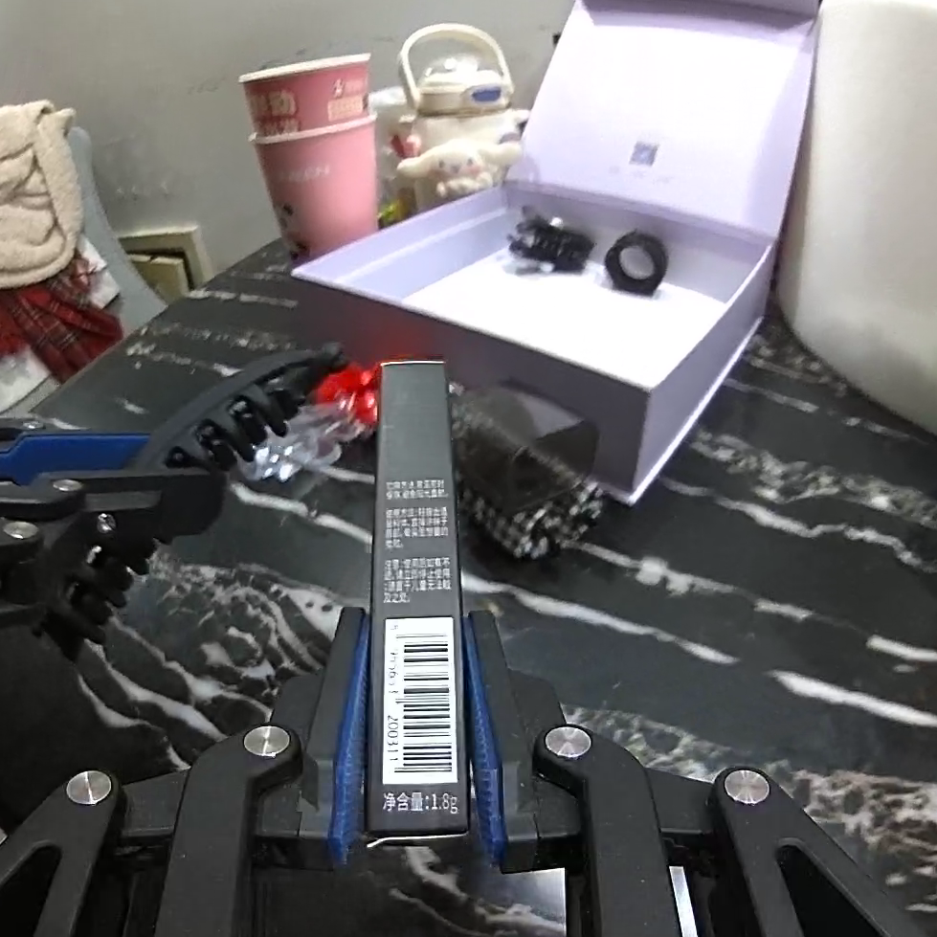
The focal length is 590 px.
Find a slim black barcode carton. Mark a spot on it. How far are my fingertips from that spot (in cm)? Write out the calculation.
Where the fingertips would meet: pixel (423, 634), depth ≈ 12.9 cm
Slim black barcode carton: pixel (415, 791), depth ≈ 8.8 cm
Forward = object depth - fingertip depth = 8.8 - 12.9 = -4.1 cm
Right of the fingertips ≈ -0.2 cm
Down from the fingertips ≈ 1.7 cm
Distance = √(forward² + right² + down²) = √((-4.1)² + (-0.2)² + 1.7²) = 4.4 cm
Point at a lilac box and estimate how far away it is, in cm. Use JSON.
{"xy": [670, 105], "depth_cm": 35.3}
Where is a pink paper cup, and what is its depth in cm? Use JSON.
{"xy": [309, 97], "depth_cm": 29.7}
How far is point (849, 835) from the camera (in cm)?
12.2
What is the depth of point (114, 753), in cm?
17.4
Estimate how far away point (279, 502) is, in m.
0.266
